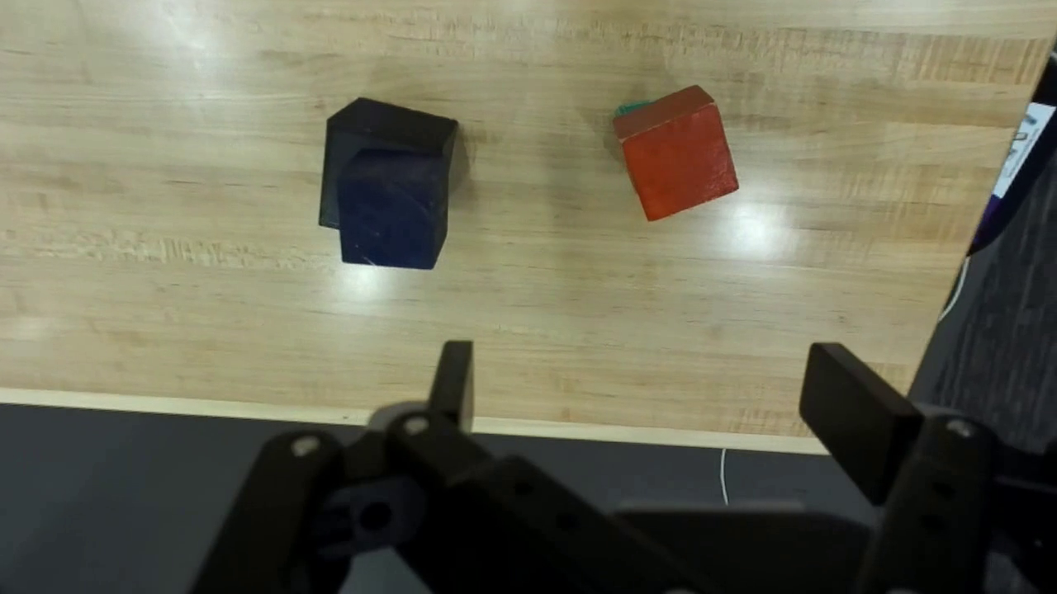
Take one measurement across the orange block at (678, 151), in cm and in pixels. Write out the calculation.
Real span ~ 5.1 cm
Edge pixels: (627, 170), (724, 134)
Span in the image = sqrt((724 - 627)**2 + (170 - 134)**2) = 103 px
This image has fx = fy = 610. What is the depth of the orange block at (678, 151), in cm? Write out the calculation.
Depth = focal length * real span / span in the image = 610 * 5.1 / 103 = 30.2 cm
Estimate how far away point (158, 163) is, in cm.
42.1
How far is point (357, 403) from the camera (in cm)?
50.9
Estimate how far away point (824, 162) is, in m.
0.406
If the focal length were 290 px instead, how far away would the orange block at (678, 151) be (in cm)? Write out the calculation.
Depth = focal length * real span / span in the image = 290 * 5.1 / 103 = 14.4 cm
